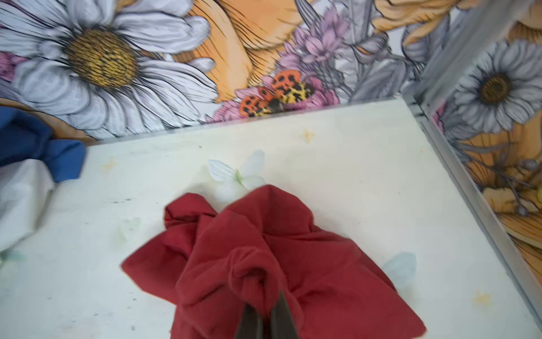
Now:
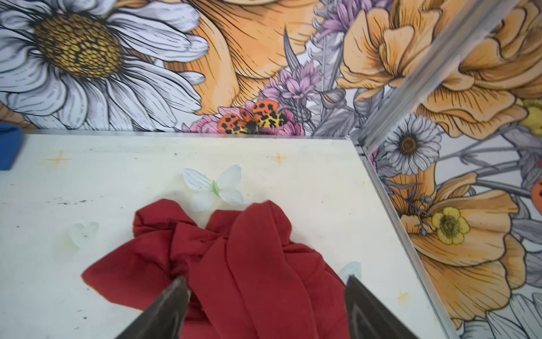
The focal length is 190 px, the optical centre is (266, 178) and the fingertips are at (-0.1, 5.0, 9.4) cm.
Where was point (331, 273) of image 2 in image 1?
[368, 265]
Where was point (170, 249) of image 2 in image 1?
[194, 241]
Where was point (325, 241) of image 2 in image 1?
[364, 228]
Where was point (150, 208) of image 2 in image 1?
[177, 202]
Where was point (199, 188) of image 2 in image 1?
[223, 178]
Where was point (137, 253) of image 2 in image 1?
[166, 245]
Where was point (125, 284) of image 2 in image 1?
[154, 275]
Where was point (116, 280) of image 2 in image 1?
[147, 271]
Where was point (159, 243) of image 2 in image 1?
[185, 236]
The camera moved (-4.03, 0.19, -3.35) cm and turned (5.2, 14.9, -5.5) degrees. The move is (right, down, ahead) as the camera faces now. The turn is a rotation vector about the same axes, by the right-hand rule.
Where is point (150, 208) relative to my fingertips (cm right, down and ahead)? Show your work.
Match in image 1: (177, 202)
Lens distortion: small
With the camera's turn undone = (177, 202) rotated by (-5.2, -14.9, 5.5) degrees = (101, 213)
Disparity in x = 101 - 150 = -49 px
Pixels from centre = 101 - 266 = -165 px
Depth = (focal length * move right - pixels from centre * move ahead) / disparity = (190 * (-4.03) - (-165) * (-3.35)) / (-49) = (-765.7 - 552.75) / (-49) = -1318.45 / (-49) = 26.9 cm
Right of the camera ~ -16.3 cm
Down from the camera ~ 3.9 cm
Offset = (right, down, depth) - fingertips = (-16.3, 3.9, 26.9) - (-0.1, 5.0, 9.4) = (-16.2, -1.1, 17.5) cm
Would closing now pinch that exact spot? no
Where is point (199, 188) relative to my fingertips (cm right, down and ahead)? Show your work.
Match in image 1: (223, 178)
Lens distortion: small
With the camera's turn undone = (223, 178) rotated by (-5.2, -14.9, 5.5) degrees = (166, 189)
Disparity in x = 166 - 199 = -33 px
Pixels from centre = 166 - 266 = -100 px
Depth = (focal length * move right - pixels from centre * move ahead) / disparity = (190 * (-4.03) - (-100) * (-3.35)) / (-33) = (-765.7 - 335) / (-33) = -1100.7 / (-33) = 33.4 cm
Right of the camera ~ -11.7 cm
Down from the camera ~ 1.5 cm
Offset = (right, down, depth) - fingertips = (-11.7, 1.5, 33.4) - (-0.1, 5.0, 9.4) = (-11.6, -3.5, 24.0) cm
Would closing now pinch that exact spot? no
